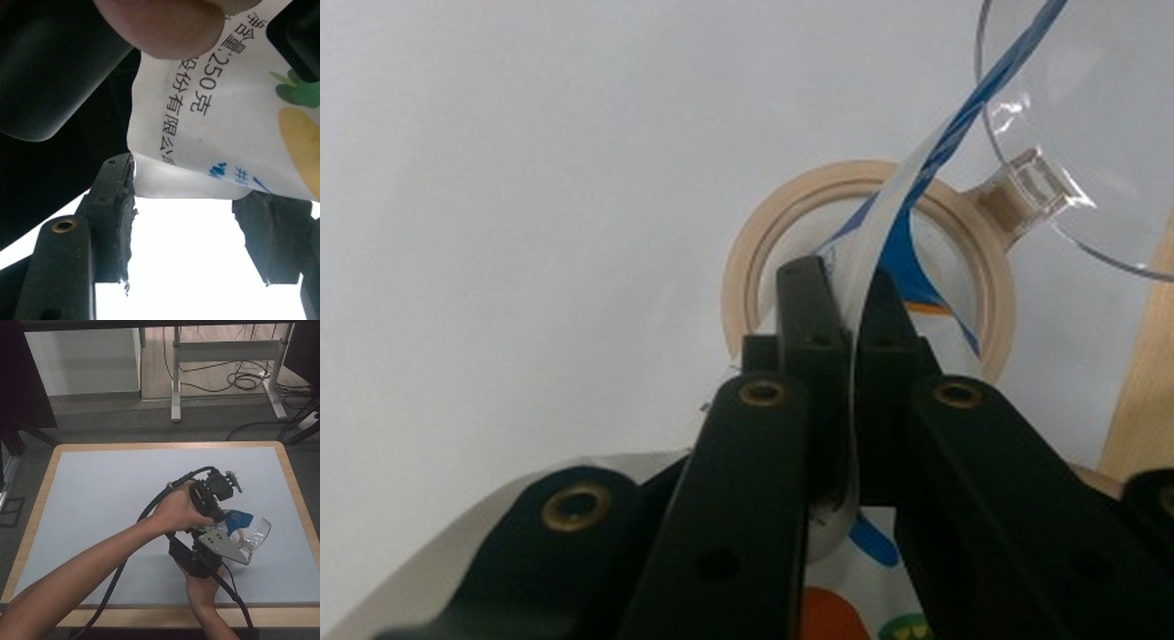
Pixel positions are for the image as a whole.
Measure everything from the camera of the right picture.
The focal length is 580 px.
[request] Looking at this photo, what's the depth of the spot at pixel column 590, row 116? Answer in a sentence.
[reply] That's 262 millimeters.
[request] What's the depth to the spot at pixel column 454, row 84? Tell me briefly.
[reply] Close to 267 millimeters.
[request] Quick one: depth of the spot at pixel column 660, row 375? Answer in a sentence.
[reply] It's roughly 247 millimeters from the lens.
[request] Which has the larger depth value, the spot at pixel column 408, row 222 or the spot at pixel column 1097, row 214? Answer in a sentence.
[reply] That's the spot at pixel column 408, row 222.
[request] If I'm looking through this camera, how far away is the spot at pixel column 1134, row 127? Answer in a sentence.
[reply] I'd estimate 250 millimeters.
